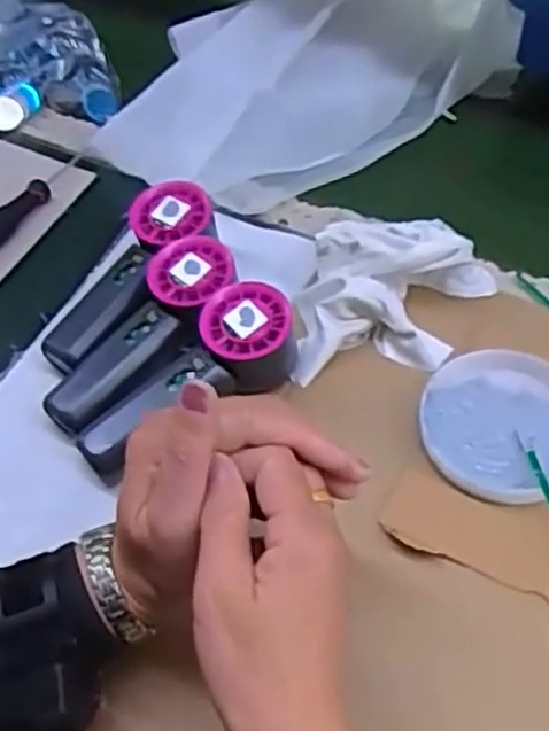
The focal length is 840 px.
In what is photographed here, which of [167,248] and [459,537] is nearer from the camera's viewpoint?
[459,537]

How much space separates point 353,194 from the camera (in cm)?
65.9

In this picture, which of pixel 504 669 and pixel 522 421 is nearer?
pixel 504 669

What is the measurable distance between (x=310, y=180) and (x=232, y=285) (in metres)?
0.176

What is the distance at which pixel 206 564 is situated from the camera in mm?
341

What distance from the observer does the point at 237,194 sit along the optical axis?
665mm

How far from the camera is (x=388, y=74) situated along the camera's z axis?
0.740 m

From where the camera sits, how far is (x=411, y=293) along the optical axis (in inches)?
23.42

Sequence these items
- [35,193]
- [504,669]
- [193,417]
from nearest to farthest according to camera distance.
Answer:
[193,417] → [504,669] → [35,193]

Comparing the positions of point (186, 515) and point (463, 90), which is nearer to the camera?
point (186, 515)

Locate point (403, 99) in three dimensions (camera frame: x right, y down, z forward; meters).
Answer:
(0.109, -0.226, 0.734)

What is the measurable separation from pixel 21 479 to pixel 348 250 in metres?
0.260

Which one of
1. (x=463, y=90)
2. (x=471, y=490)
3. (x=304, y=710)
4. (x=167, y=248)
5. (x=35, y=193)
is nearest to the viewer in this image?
(x=304, y=710)

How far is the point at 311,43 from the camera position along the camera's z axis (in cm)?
73.2

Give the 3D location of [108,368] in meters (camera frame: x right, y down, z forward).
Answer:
(-0.107, 0.002, 0.536)

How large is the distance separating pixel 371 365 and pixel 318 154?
211mm

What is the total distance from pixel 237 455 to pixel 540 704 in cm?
20.9

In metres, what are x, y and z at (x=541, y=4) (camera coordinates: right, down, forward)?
(0.208, -0.282, 0.685)

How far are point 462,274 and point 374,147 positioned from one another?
0.553 feet

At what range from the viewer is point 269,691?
31.2 cm

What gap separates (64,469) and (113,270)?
14.8cm

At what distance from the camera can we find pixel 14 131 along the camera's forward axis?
0.728m

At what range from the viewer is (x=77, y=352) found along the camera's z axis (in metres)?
0.550
